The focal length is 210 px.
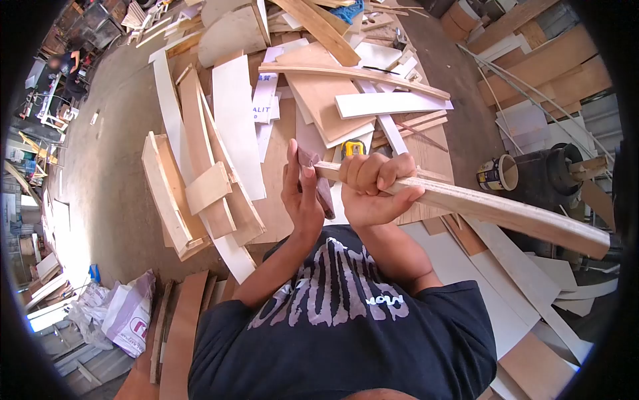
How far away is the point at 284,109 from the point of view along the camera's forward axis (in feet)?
2.28

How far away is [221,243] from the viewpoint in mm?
622

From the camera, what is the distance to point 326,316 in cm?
24.7

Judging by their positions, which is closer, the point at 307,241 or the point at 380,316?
the point at 380,316

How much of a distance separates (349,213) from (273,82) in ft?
1.99

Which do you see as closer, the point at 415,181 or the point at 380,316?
the point at 415,181

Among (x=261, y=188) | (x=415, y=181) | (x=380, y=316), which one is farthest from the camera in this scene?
(x=261, y=188)

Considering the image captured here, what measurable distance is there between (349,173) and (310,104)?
0.49 metres

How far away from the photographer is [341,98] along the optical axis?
61.2cm

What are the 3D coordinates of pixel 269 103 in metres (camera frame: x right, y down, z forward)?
(-0.164, -0.307, 0.642)

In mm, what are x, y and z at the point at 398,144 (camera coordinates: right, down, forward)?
(288, -170, 669)

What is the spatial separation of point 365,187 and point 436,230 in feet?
4.65

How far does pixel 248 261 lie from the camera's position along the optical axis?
2.034 feet

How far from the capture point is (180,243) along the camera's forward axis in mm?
584

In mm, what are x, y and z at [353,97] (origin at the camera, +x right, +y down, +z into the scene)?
(122, -317, 623)

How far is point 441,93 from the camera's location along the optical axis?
711 mm

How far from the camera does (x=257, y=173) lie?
61.3 centimetres

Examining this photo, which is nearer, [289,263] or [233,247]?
[289,263]

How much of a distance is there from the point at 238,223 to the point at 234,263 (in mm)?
153

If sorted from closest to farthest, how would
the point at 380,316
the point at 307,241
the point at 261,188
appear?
the point at 380,316 < the point at 307,241 < the point at 261,188

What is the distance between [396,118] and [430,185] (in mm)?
647

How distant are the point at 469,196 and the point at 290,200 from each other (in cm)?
26.0

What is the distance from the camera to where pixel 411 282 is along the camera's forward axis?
1.156 ft
